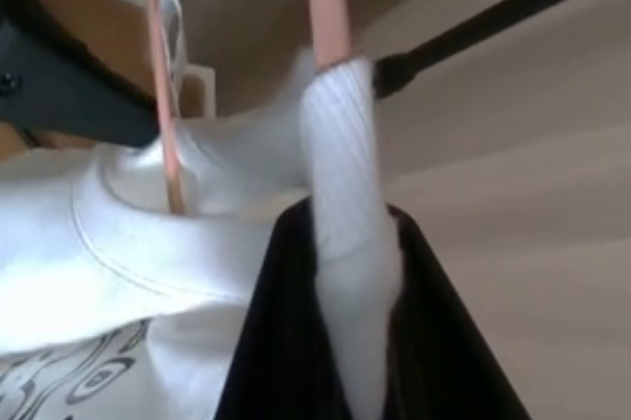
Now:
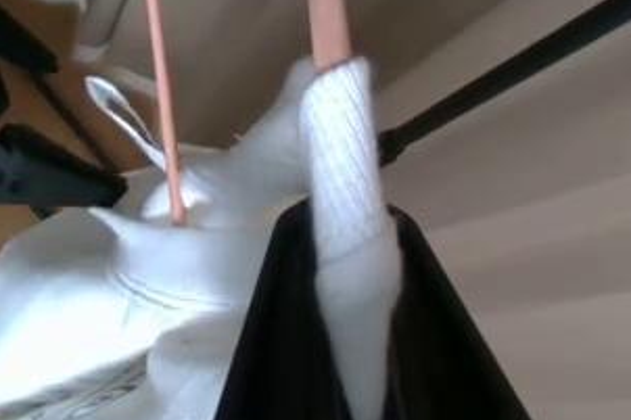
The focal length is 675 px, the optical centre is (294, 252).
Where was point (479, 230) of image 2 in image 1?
[479, 169]
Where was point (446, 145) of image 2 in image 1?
[452, 76]
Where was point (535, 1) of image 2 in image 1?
out of view
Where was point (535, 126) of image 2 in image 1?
[550, 60]
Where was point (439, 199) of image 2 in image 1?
[440, 132]
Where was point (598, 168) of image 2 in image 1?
[613, 109]
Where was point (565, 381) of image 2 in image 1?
[553, 326]
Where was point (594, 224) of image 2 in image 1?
[601, 168]
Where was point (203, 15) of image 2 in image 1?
out of view
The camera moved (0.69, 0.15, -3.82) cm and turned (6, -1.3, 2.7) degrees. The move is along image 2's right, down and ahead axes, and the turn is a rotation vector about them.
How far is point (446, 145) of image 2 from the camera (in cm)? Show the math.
In image 1: (452, 76)
Lens distortion: small
With the camera's turn undone = (452, 76) rotated by (-6, 1.3, -2.7) degrees = (458, 142)
Disparity in x = 458 - 446 = 12 px
Pixels from centre = 458 - 294 = 164 px
Depth = (focal length * move right - pixels from centre * move ahead) / disparity = (675 * 0.69 - 164 * (-3.82)) / 12 = (465.75 - (-626.48)) / 12 = 1092.23 / 12 = 91.0 cm
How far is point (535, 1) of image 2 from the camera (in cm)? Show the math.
In image 1: out of view, so can't triangulate
Estimated depth ≈ 70.1 cm
